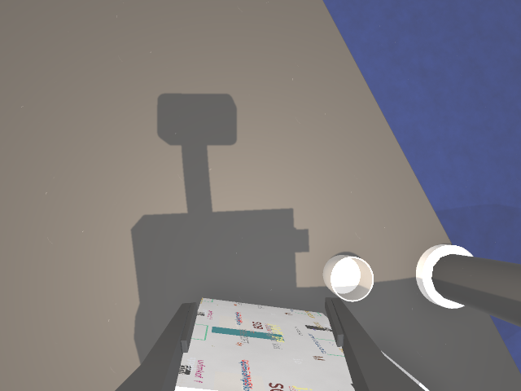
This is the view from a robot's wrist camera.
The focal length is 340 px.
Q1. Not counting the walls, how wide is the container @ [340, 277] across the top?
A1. 2.2 inches

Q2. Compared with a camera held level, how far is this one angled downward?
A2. 82°

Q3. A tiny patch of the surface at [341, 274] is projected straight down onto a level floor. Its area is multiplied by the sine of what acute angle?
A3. 90°

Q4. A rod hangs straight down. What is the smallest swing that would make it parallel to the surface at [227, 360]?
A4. 0°

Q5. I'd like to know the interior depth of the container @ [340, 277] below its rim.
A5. 1.5 inches

